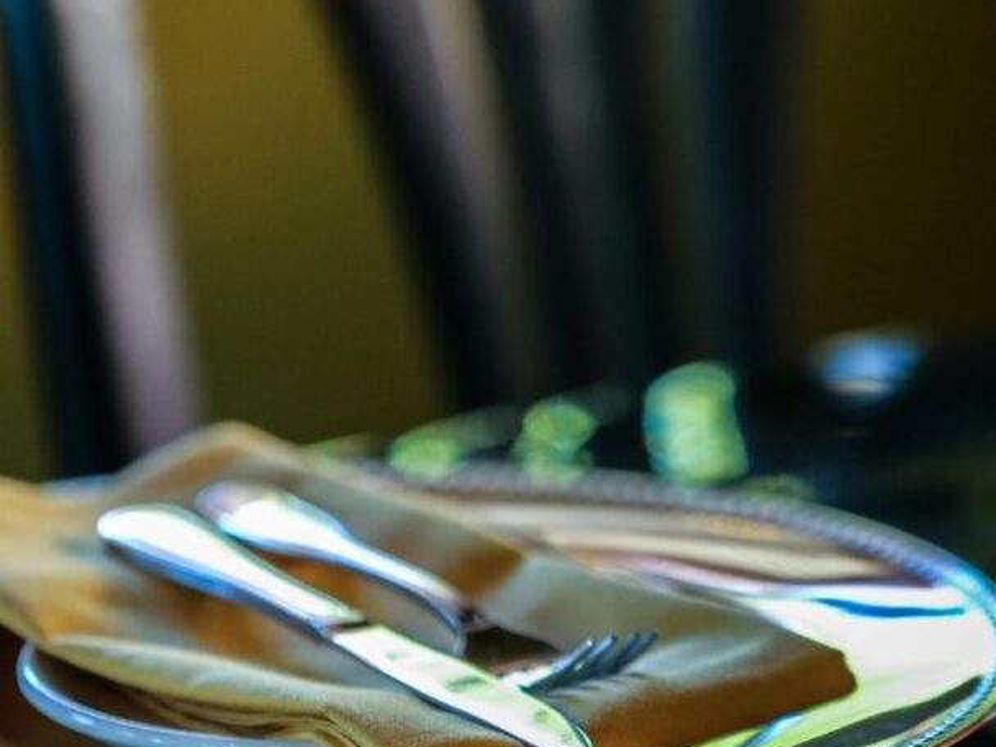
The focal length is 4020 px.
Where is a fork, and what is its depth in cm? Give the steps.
Location: (431, 592)
Endpoints: (200, 492), (616, 672)
Apparent size = √((616 − 200)² + (672 − 492)²) = 453 px
Actual size ≈ 10.8 cm
Distance from the camera = focal length × actual size ÷ apparent size = 4020 × 10.8 ÷ 453 = 95.8 cm
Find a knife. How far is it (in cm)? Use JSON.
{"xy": [333, 621], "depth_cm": 91.7}
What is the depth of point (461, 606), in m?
0.941
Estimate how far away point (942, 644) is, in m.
0.943
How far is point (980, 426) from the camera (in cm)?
116.9
